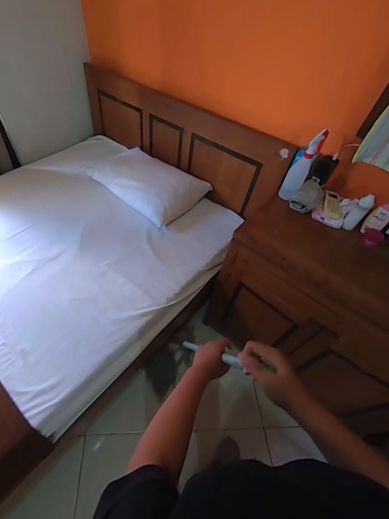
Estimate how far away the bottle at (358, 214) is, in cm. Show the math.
Edges: (372, 194), (343, 229)
True size ≈ 14.9 cm
Size in pixels = √((372 - 343)² + (229 - 194)²) = 45 px
Focal length ≈ 250 px
Depth = focal length × true size / size in pixels = 250 × 14.9 / 45 = 82.8 cm
